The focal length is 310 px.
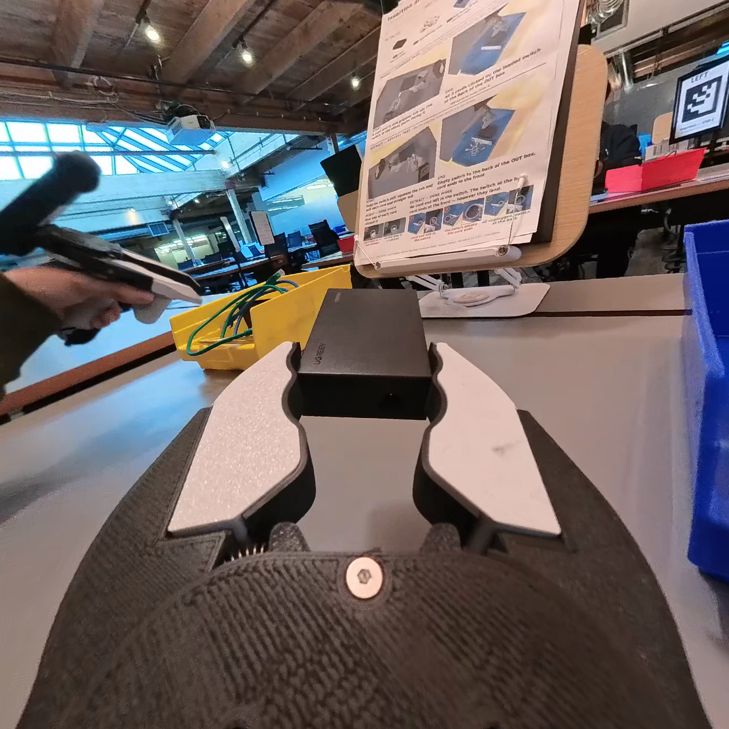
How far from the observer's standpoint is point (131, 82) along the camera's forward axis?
4.203 metres

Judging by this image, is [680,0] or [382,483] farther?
[680,0]

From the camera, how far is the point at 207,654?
0.042m

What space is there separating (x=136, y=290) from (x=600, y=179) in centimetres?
211.2

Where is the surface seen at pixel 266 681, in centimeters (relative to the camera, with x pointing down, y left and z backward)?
(4.1, 1.3, -4.0)

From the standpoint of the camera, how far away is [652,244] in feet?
9.272

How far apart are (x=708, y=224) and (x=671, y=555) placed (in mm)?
281

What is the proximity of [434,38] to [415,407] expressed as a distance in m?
0.617

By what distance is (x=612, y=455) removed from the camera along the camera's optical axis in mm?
198

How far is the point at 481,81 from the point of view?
0.402 meters

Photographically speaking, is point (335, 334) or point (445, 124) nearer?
point (335, 334)

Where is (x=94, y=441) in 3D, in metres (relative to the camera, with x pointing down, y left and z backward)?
(0.100, 0.352, -0.398)

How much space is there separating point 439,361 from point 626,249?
78.62 inches

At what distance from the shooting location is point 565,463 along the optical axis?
0.074 m

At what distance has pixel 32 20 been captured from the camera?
10.126 feet

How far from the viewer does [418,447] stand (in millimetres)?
248

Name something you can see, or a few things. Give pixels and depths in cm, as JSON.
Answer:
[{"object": "grey table", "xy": [552, 374], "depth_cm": 29.4}, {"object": "wooden stand", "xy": [579, 152], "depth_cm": 33.4}, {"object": "blue bin", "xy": [706, 394], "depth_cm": 10.1}, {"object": "black switch", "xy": [366, 335], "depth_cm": 12.7}, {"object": "yellow bin", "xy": [292, 315], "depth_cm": 48.8}]

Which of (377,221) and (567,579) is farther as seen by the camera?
(377,221)
